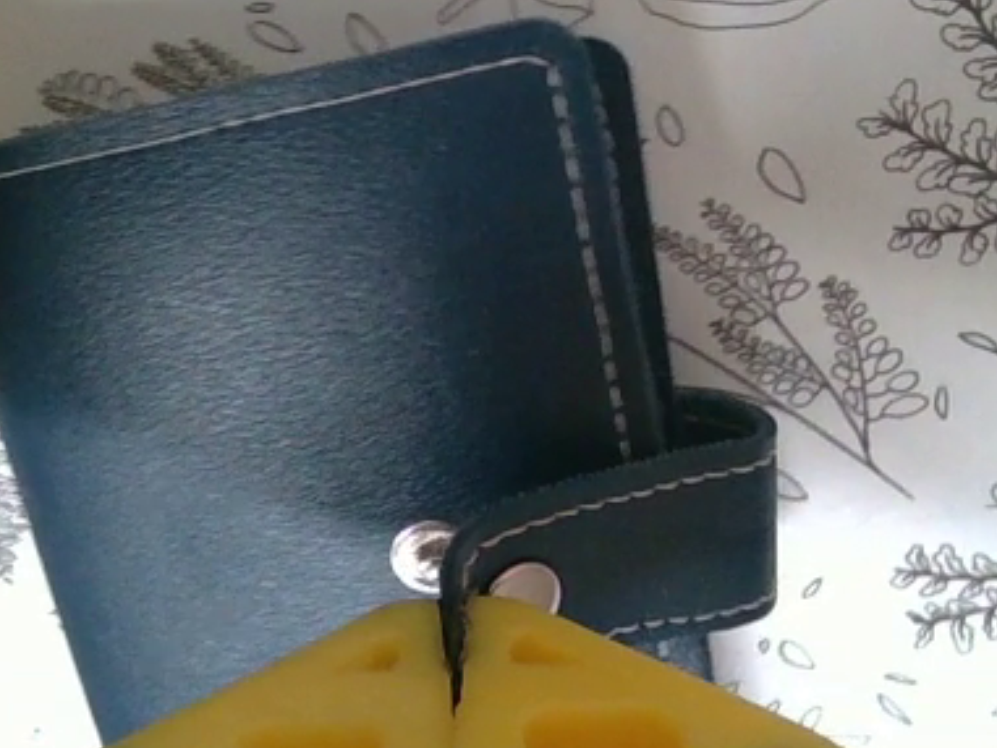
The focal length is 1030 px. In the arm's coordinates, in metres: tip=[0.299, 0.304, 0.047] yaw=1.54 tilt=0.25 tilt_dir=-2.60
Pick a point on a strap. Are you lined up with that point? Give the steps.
Strap: at (681, 513)
Where the gripper would land: (466, 585)
Offset right in the picture ≈ 0.021 m
Offset up in the picture ≈ 0.010 m
Picture right, in the arm's axes = (cos(yaw), sin(yaw)) = (cos(1.54), sin(1.54)) = (0.031, 1.000)
Picture up, in the arm's axes = (-sin(yaw), cos(yaw)) = (-1.000, 0.031)
Move = offset right · picture right + offset up · picture up = 0.021 · (0.031, 1.000) + 0.010 · (-1.000, 0.031) = (-0.009, 0.021) m
Goal = tip + move = (0.299, 0.304) + (-0.009, 0.021) = (0.290, 0.325) m
Distance to move = √((-0.009)² + 0.021²) = 0.023 m
Lined up (within 0.02 m)? 0.023 ≥ 0.02, so no
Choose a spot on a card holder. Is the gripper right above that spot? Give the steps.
Card holder: at (302, 396)
Where the gripper would land: (466, 585)
Offset right in the picture ≈ -0.017 m
Offset up in the picture ≈ 0.019 m
Picture right, in the arm's axes = (cos(yaw), sin(yaw)) = (cos(1.54), sin(1.54)) = (0.031, 1.000)
Picture up, in the arm's axes = (-sin(yaw), cos(yaw)) = (-1.000, 0.031)
Move = offset right · picture right + offset up · picture up = -0.017 · (0.031, 1.000) + 0.019 · (-1.000, 0.031) = (-0.020, -0.016) m
Goal = tip + move = (0.299, 0.304) + (-0.020, -0.016) = (0.279, 0.288) m
Distance to move = √((-0.020)² + (-0.016)²) = 0.026 m
Lined up (within 0.02 m)? 0.026 ≥ 0.02, so no
